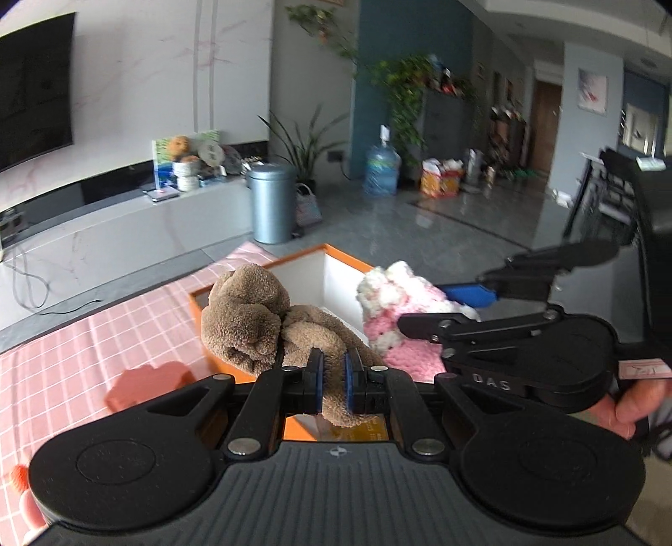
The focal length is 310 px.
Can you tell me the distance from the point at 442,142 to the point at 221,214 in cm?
211.7

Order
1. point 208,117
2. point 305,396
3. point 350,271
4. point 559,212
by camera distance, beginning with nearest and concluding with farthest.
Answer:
point 305,396 → point 350,271 → point 208,117 → point 559,212

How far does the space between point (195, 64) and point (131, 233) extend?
3.168ft

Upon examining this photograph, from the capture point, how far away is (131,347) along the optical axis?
0.387m

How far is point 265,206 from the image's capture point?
5.025 ft

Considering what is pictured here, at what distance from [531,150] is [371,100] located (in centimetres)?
453.1

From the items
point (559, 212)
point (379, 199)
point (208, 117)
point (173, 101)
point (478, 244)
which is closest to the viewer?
point (173, 101)

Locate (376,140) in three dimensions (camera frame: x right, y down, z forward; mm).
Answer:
(319, -1183, 2438)

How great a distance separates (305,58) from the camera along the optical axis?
1700 mm

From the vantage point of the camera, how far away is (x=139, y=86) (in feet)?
3.652

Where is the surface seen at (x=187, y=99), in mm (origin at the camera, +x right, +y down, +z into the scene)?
(-809, -978, 1341)

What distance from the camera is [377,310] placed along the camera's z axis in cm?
21.0

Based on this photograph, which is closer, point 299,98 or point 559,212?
point 299,98

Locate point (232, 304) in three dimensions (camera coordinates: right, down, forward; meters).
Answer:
(-0.047, 0.010, 0.133)

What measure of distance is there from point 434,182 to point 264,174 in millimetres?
1629

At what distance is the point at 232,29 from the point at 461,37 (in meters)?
2.802

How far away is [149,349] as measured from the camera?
391 millimetres

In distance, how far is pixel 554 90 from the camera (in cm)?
401.0

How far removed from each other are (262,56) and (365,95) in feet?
3.098

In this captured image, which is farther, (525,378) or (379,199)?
(379,199)

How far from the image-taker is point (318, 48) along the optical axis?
1.718 meters

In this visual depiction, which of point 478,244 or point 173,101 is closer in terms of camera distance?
point 173,101

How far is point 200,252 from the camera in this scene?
5.020 ft
